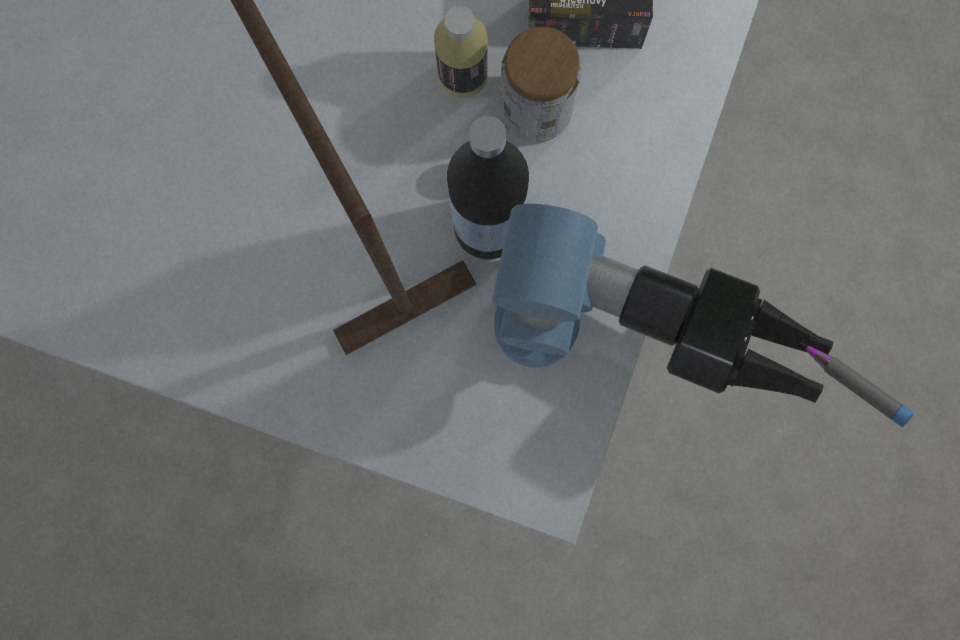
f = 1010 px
What is the true 3D distance from the marker at x=861, y=387 to point x=556, y=106 in centimeters? A rough figure will do. Write numbers in words.
Forty-one centimetres.

How far is the jar at x=539, y=84 from me, looking through this camera in centimeters? A rough figure will do. Write numbers in words.
One hundred centimetres.

I'd like the distance from the camera to the marker at x=861, y=387. Report lengths in centimeters. A rough figure will do. Write numbers in words.
Ninety-seven centimetres.

Between point x=234, y=428 and the bottle at x=461, y=53, which is nearer the lens?
The bottle at x=461, y=53.

Need to know how much deeper point x=957, y=132 is than point x=850, y=371. Report lengths in centimeters. A rough figure will do. Write numbers in words.
Eighty-six centimetres.

